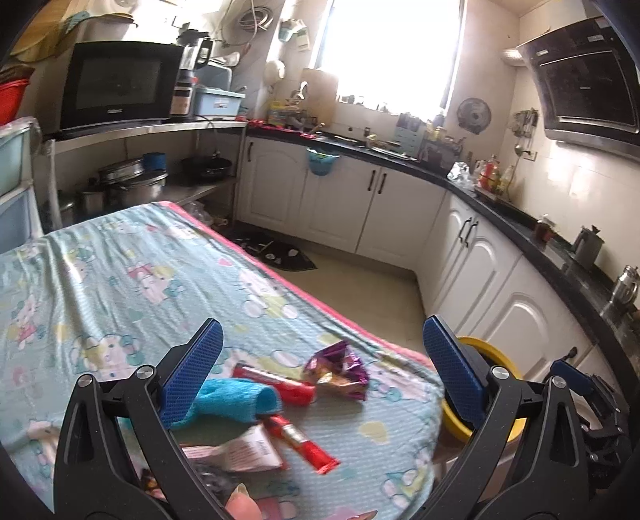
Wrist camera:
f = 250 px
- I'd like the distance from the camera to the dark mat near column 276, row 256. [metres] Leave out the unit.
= 1.509
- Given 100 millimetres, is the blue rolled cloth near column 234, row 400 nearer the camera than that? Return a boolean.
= False
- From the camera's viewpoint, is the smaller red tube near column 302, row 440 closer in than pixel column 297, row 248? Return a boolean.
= True
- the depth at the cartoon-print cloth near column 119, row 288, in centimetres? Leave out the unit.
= 29.4
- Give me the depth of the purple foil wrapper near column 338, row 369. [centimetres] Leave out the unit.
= 27.7
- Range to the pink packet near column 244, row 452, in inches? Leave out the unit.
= 6.1
